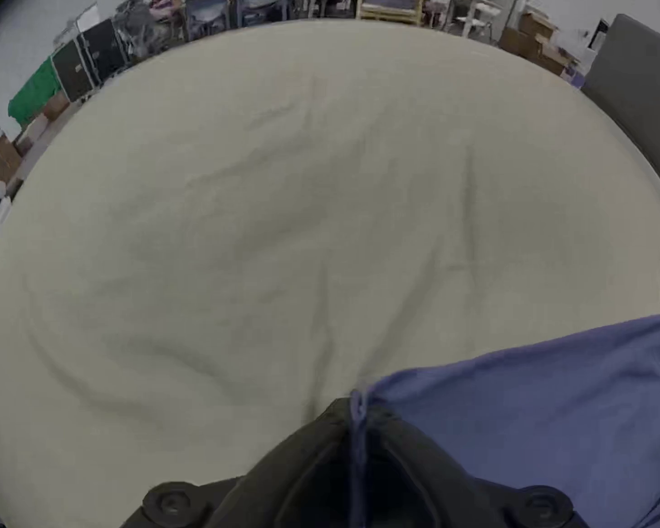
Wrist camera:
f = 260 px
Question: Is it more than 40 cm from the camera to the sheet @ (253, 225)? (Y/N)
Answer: N

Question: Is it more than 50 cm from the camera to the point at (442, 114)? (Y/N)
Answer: N

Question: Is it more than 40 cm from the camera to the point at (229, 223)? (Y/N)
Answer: N

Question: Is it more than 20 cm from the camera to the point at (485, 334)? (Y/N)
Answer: N

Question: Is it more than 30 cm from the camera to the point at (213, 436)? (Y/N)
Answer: N

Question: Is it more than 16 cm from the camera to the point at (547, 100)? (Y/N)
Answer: Y

